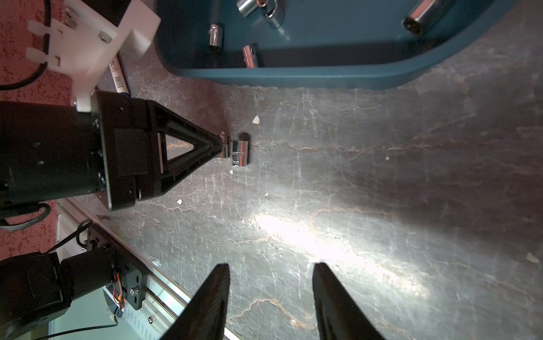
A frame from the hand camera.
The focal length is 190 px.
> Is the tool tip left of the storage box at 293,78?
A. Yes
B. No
A
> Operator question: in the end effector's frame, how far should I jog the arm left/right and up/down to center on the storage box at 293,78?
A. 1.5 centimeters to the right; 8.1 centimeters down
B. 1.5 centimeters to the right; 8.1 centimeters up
B
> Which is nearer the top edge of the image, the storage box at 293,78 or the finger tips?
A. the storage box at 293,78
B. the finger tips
A
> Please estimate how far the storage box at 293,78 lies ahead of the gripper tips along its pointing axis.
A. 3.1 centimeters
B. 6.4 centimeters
B
